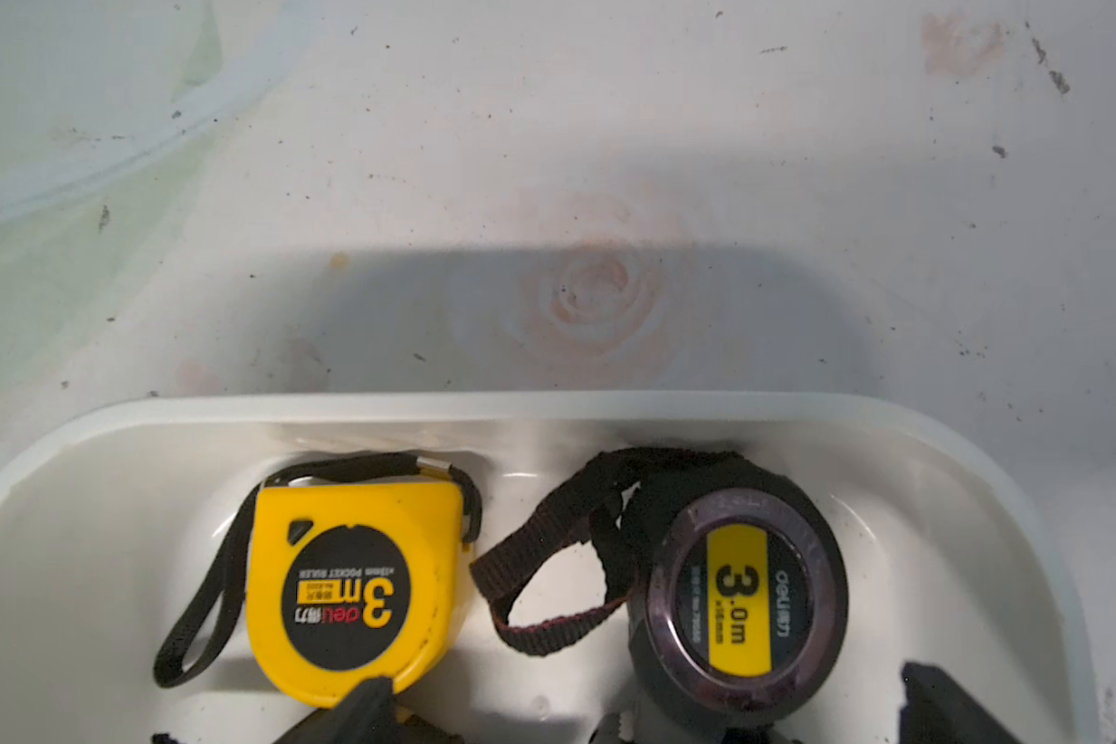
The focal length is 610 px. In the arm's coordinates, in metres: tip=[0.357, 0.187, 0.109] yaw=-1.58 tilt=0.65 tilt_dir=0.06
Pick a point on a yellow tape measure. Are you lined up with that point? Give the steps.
Yellow tape measure: at (359, 586)
Spot straight below the gripper: (642, 606)
Gap right in the picture: about -0.076 m
Gap up in the picture: about 0.001 m
Picture right, in the arm's axes = (cos(yaw), sin(yaw)) = (cos(-1.58), sin(-1.58)) = (-0.009, -1.000)
Picture up, in the arm's axes = (-sin(yaw), cos(yaw)) = (1.000, -0.009)
Move = gap right * picture right + gap up * picture up = -0.076 * (-0.009, -1.000) + 0.001 * (1.000, -0.009) = (0.002, 0.076) m
Goal = tip + move = (0.357, 0.187) + (0.002, 0.076) = (0.359, 0.263) m
Length of the move = sqrt(0.002^2 + 0.076^2) = 0.076 m
Lined up (within 0.02 m)? 0.076 >= 0.02, so no
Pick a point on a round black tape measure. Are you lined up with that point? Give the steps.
Round black tape measure: at (739, 612)
Spot straight below the gripper: (642, 606)
Gap right in the picture: about 0.024 m
Gap up in the picture: about -0.001 m
Picture right, in the arm's axes = (cos(yaw), sin(yaw)) = (cos(-1.58), sin(-1.58)) = (-0.009, -1.000)
Picture up, in the arm's axes = (-sin(yaw), cos(yaw)) = (1.000, -0.009)
Move = gap right * picture right + gap up * picture up = 0.024 * (-0.009, -1.000) + (-0.001) * (1.000, -0.009) = (-0.001, -0.024) m
Goal = tip + move = (0.357, 0.187) + (-0.001, -0.024) = (0.356, 0.163) m
Length of the move = sqrt((-0.001)^2 + (-0.024)^2) = 0.024 m
Lined up (within 0.02 m)? 0.024 >= 0.02, so no
